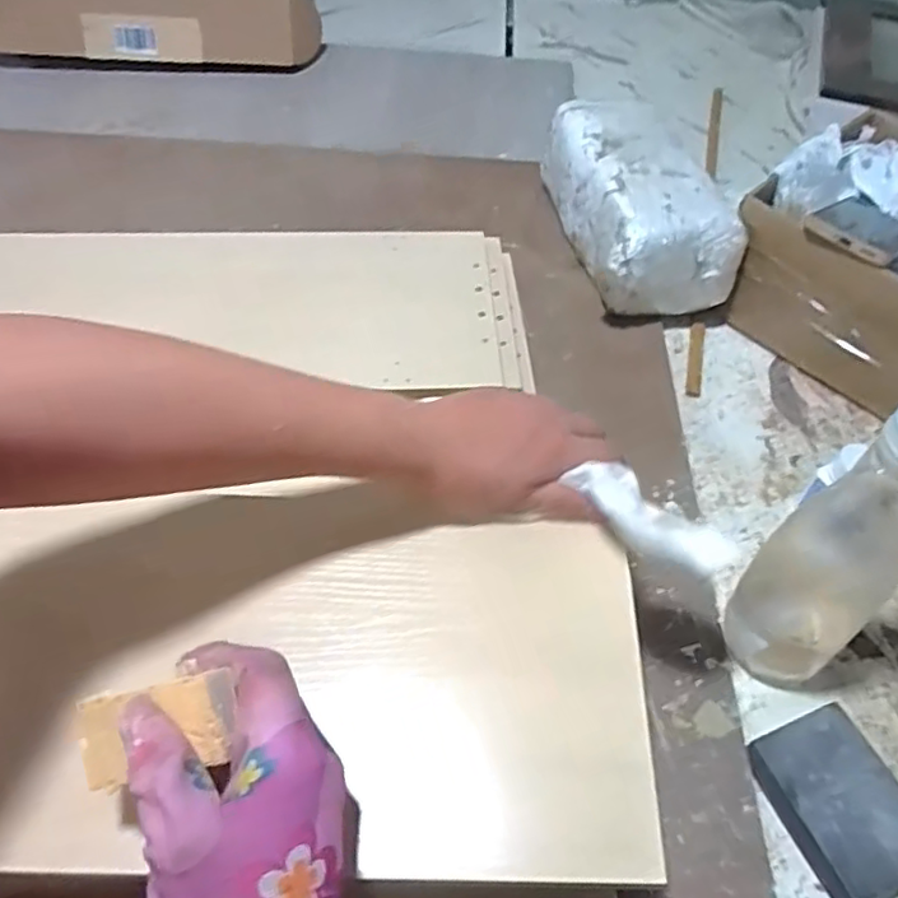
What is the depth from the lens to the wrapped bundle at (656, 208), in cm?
70.7
